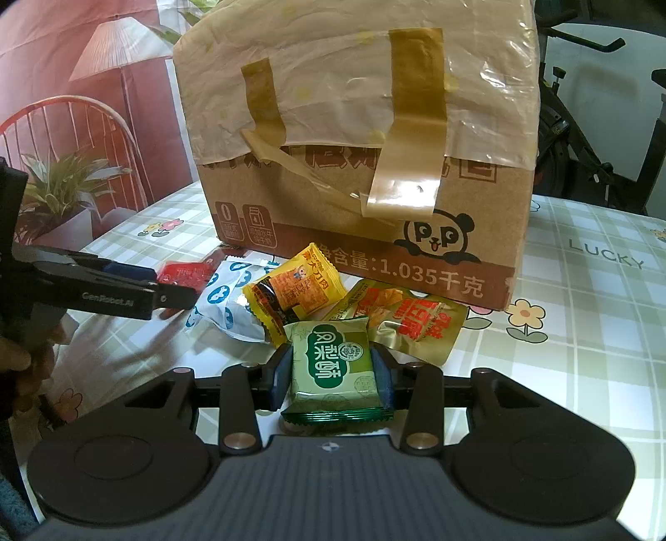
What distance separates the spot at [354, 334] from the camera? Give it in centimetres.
around 14.9 cm

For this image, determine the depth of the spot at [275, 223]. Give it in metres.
around 0.253 m

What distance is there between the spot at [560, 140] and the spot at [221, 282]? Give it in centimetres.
around 122.4 cm

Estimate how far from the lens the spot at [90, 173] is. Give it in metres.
around 0.443 m

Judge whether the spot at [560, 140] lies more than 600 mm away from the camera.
yes

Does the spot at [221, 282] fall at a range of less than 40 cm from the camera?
yes

